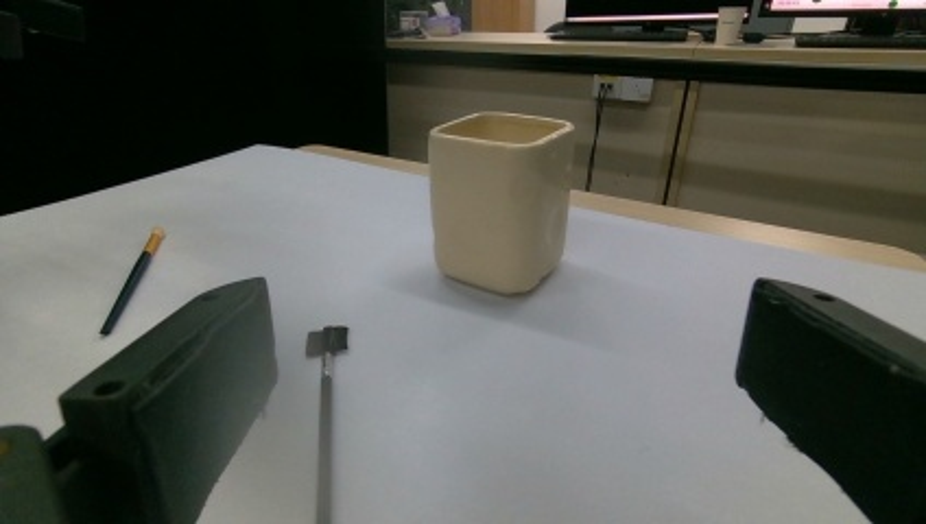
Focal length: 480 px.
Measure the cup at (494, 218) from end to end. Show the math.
Physical span ≈ 13.5 cm
Opposite edges: (489, 288), (503, 112)
Span in the image = √((503 - 489)² + (288 - 112)²) = 177 px
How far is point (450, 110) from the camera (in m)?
1.71
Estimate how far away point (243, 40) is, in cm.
107.9
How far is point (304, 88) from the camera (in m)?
1.25
